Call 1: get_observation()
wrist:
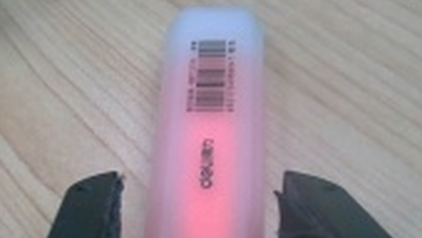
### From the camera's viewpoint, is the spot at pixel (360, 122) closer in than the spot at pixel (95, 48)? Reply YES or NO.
YES

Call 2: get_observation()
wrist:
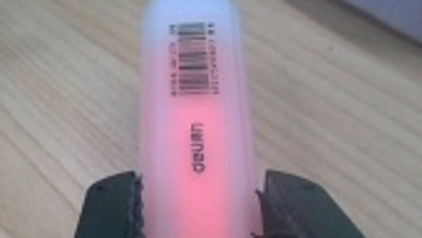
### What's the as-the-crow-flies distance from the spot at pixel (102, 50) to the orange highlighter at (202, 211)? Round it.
11 cm

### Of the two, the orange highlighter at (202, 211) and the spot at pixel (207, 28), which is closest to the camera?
the orange highlighter at (202, 211)

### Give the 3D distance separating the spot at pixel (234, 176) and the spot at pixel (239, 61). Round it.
4 cm

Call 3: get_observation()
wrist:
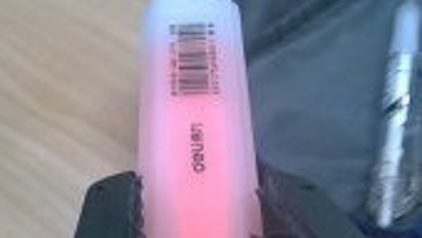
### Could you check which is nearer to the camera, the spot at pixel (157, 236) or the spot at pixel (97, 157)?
the spot at pixel (157, 236)

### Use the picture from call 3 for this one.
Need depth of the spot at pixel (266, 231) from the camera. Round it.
9 cm

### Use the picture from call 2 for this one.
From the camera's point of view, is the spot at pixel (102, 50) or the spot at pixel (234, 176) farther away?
the spot at pixel (102, 50)

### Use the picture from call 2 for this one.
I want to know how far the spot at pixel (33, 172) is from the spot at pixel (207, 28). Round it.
7 cm

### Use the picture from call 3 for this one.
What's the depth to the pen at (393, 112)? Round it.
23 cm

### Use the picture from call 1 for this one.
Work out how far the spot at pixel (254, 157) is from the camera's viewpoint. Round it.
12 cm

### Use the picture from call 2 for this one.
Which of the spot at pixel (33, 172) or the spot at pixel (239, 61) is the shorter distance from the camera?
the spot at pixel (239, 61)

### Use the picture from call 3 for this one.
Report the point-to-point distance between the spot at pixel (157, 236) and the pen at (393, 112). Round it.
16 cm

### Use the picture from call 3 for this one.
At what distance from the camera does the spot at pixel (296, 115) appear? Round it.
23 cm

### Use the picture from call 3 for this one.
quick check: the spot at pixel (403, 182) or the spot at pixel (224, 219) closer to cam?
the spot at pixel (224, 219)

